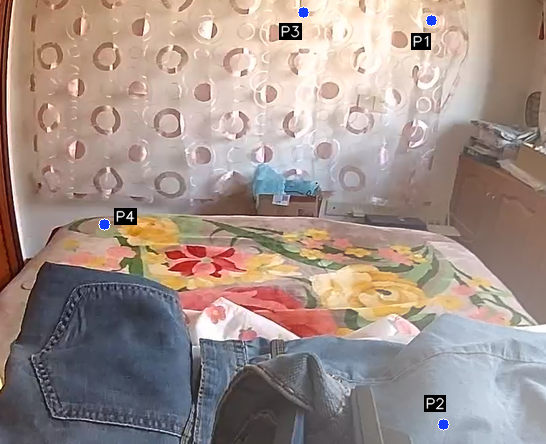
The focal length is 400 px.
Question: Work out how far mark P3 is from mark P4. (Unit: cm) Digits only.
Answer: 129.9

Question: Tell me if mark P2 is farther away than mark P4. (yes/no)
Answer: no

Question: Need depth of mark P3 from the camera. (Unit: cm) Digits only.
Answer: 175.6

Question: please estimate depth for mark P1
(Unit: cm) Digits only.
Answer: 180.5

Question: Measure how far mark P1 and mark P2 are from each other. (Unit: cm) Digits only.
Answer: 208.6

